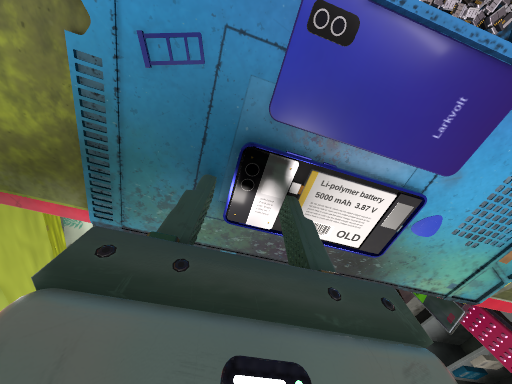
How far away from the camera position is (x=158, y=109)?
130 mm

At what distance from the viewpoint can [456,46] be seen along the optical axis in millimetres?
114

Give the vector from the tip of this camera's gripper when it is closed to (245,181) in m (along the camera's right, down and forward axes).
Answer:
(-0.003, -0.012, -0.003)

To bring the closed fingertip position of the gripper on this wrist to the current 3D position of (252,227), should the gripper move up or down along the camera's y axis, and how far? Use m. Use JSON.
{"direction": "down", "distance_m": 0.029}

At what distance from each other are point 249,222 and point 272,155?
6.4 cm

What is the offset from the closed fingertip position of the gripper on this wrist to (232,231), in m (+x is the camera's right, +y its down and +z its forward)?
(-0.017, 0.035, 0.028)

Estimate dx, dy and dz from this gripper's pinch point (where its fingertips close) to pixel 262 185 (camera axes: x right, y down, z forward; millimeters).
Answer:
(11, -9, -2)

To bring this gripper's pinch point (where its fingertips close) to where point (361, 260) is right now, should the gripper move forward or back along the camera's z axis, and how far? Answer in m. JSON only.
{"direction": "forward", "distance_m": 0.047}

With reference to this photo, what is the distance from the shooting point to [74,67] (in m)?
0.117

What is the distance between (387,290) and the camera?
0.071m

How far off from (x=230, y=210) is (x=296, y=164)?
68 mm

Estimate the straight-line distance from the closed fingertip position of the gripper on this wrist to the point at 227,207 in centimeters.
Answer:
2.2

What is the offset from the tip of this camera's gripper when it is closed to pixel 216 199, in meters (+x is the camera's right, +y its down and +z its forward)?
(-0.029, 0.003, 0.011)

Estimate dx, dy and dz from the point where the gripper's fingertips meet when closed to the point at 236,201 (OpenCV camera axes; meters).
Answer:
(-0.011, 0.005, 0.005)

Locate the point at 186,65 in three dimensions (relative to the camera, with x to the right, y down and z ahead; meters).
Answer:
(-0.044, -0.080, 0.118)

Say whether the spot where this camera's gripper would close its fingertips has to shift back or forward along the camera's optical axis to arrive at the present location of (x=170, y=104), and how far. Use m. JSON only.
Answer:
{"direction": "back", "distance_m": 0.024}

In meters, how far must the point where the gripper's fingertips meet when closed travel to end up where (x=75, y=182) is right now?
0.148

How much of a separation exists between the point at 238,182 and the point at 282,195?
0.038 meters

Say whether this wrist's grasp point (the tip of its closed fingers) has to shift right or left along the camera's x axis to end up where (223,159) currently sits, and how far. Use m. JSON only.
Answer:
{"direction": "left", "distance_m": 0.020}

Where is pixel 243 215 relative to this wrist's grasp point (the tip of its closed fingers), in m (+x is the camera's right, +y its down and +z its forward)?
(-0.006, 0.017, 0.012)
